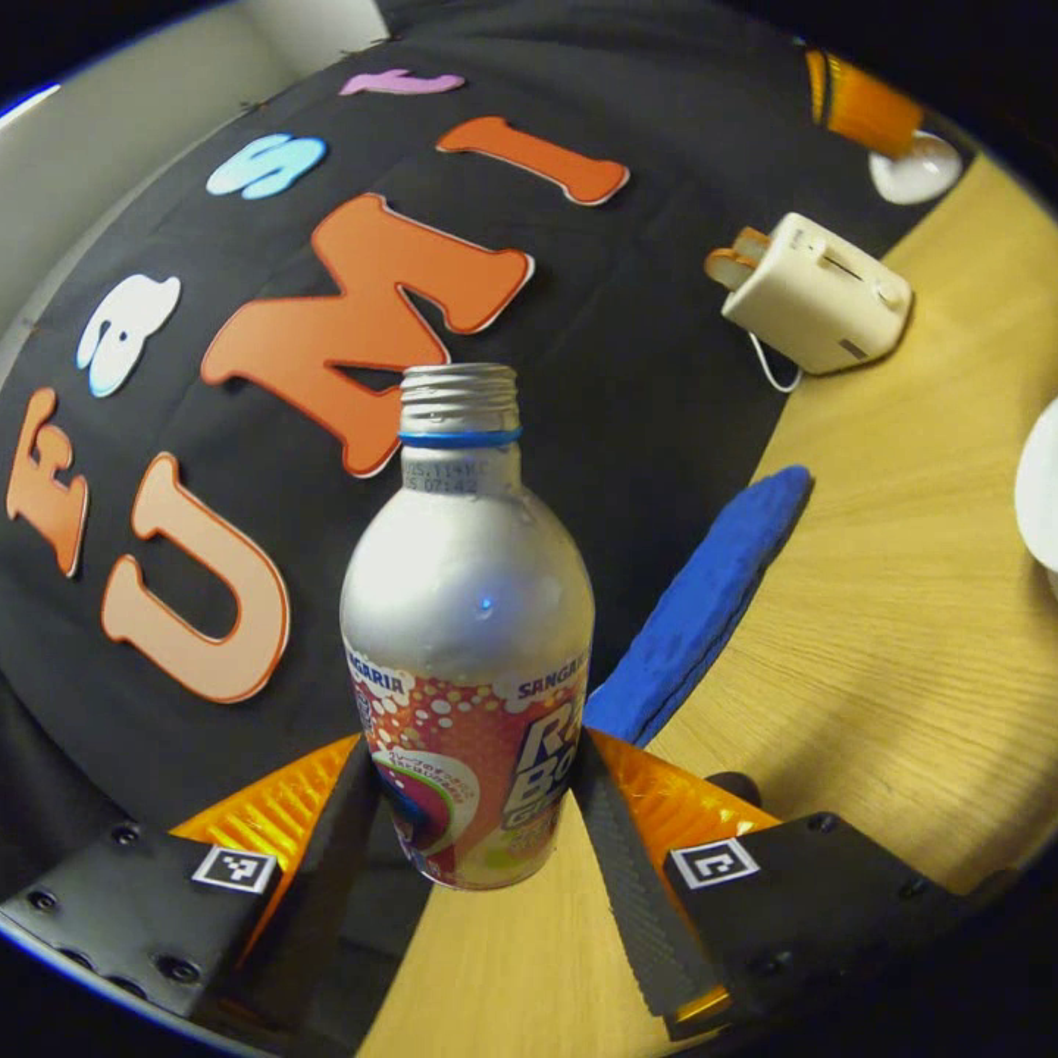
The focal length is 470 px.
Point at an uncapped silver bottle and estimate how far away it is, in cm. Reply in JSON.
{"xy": [465, 619], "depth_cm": 8.5}
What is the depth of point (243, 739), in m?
0.549
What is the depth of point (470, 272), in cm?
51.6
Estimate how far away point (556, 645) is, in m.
0.090
